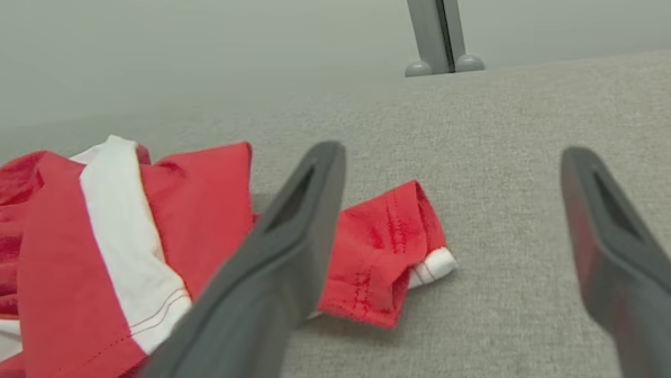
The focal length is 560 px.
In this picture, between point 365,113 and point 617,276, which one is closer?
point 617,276

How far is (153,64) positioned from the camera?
87.0cm

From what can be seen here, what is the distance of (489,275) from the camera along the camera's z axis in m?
0.245

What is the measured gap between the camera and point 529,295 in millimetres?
231

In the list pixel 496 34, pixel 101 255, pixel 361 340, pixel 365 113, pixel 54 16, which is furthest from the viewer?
pixel 54 16

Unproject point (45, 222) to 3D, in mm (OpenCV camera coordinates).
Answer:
(-134, 14, 296)

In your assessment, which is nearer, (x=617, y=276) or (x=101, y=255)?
(x=617, y=276)

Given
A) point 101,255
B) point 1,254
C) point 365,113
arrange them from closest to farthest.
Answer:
point 101,255 → point 1,254 → point 365,113

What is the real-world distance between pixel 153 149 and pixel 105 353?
23.4cm

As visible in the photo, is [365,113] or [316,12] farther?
[316,12]

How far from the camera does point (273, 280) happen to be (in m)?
0.083

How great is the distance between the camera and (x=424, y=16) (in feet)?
2.298

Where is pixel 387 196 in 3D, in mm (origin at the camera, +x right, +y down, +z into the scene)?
(26, 3, 281)

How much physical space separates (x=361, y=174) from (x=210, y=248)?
110 mm

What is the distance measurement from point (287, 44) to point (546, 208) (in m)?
0.581

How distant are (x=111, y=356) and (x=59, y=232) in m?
0.076

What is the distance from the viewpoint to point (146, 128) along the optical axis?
503 mm

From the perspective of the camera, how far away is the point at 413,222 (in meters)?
0.264

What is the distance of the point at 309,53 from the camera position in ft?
2.556

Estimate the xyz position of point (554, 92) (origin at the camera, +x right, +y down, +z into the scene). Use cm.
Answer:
(15.2, -6.7, 36.4)

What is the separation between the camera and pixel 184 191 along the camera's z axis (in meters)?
0.284

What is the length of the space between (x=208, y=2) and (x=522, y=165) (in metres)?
0.600

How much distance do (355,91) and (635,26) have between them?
0.412 m
